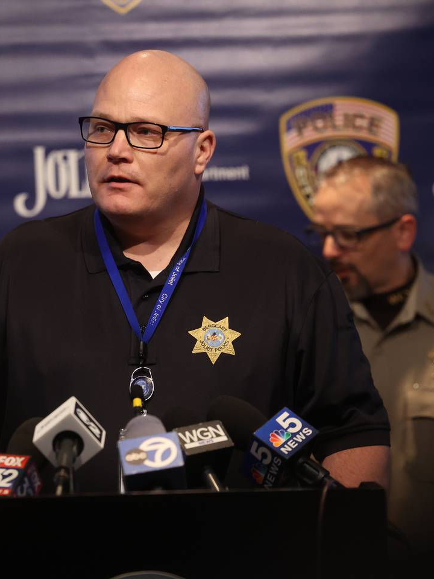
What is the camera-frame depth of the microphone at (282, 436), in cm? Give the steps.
Edges: (211, 404), (341, 486)
Actual size parallel to the image plane ≈ 21.0 cm
Size in pixels = sqrt((341 - 211)^2 + (486 - 404)^2) = 154 px
Focal length ≈ 3320 px
Distance from the camera = focal length * actual size / size in pixels = 3320 * 21.0 / 154 = 452.7 cm
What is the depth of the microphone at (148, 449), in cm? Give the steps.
Edges: (151, 415), (151, 490)
Actual size parallel to the image plane ≈ 10.1 cm
Size in pixels = 490 - 415 = 75 px
Distance from the camera = focal length * actual size / size in pixels = 3320 * 10.1 / 75 = 447.1 cm
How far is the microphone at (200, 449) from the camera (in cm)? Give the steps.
Edges: (201, 422), (218, 489)
Actual size parallel to the image plane ≈ 9.5 cm
Size in pixels = sqrt((218 - 201)^2 + (489 - 422)^2) = 69 px
Distance from the camera = focal length * actual size / size in pixels = 3320 * 9.5 / 69 = 457.1 cm
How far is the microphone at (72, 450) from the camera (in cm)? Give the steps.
Edges: (53, 480), (106, 433)
Actual size parallel to the image plane ≈ 9.6 cm
Size in pixels = sqrt((106 - 53)^2 + (480 - 433)^2) = 71 px
Distance from the camera = focal length * actual size / size in pixels = 3320 * 9.6 / 71 = 448.9 cm
